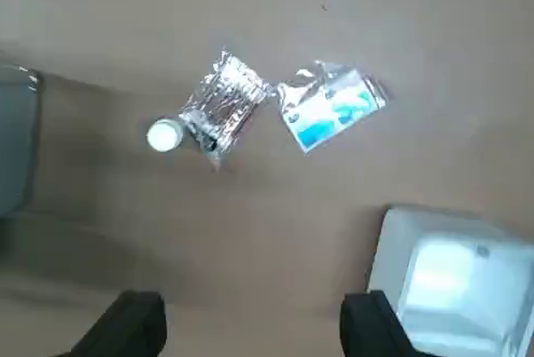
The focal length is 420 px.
Range to the white waste bin?
53.8 cm
What is the distance between the medicine bottle @ (165, 135) and the blue-white packet @ (326, 107), measured point to point?
18.7 cm
2 cm: is the medicine bottle wider than that?
Yes
